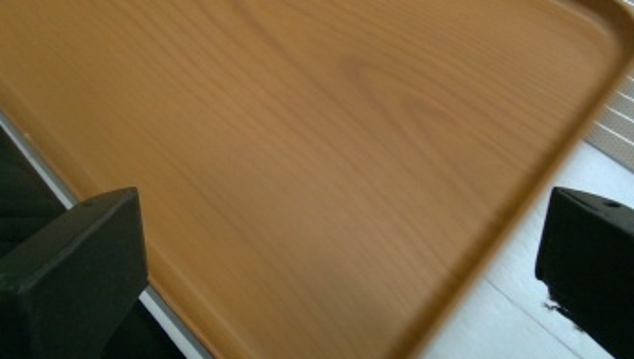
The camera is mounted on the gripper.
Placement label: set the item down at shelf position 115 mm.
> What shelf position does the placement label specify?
The placement label specifies a shelf position of 115 mm.
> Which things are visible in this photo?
The photo shows a brown wood-grain tray, two dark gripper fingers, a pale surface beneath the tray, and a striped grey area at the right edge.
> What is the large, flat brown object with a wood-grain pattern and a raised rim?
It is a tray.
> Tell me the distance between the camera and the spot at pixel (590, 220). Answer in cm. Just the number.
8.0
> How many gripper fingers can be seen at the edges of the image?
Two gripper fingers can be seen.
